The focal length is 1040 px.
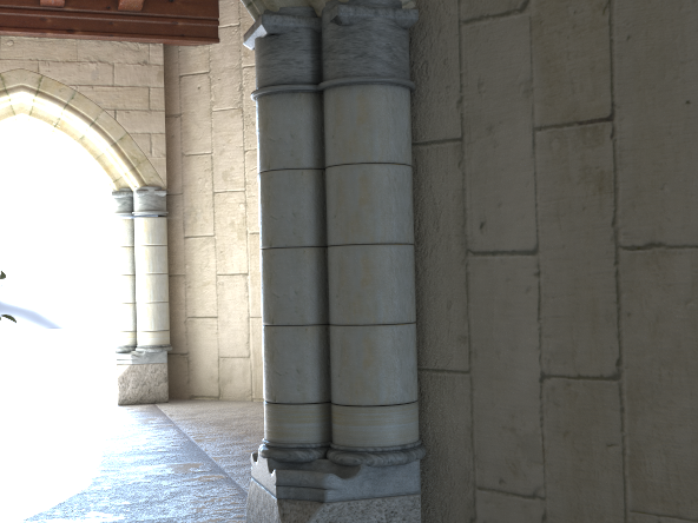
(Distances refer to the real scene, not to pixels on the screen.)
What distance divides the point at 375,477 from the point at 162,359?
5.81 m

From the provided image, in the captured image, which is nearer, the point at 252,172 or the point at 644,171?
the point at 644,171

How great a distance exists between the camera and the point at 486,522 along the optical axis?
9.78ft

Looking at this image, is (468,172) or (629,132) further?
(468,172)

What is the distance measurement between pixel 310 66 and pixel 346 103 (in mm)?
187

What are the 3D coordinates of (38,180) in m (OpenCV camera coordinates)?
(-2.96, -0.77, 10.14)

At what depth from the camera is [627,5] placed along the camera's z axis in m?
2.66

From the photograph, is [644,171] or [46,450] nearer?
[644,171]

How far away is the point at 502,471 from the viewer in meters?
2.94

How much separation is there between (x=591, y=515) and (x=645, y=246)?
730 mm

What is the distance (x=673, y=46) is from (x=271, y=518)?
68.0 inches

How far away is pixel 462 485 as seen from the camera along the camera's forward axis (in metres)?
3.04

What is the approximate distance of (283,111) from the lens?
311 centimetres

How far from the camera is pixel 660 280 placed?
2593 millimetres

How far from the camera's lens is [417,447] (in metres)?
3.06

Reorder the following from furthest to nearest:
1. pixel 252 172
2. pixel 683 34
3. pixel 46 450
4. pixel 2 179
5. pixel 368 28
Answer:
pixel 2 179 > pixel 252 172 > pixel 46 450 > pixel 368 28 > pixel 683 34

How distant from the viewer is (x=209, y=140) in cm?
870

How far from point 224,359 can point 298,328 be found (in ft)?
18.4

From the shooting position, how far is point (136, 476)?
5263mm

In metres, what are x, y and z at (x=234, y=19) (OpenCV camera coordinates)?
(-0.93, -1.97, 8.59)

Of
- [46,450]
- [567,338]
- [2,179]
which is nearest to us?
[567,338]

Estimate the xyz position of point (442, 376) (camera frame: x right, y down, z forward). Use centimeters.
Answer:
(28, 34, 309)

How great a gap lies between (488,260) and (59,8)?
6265 millimetres
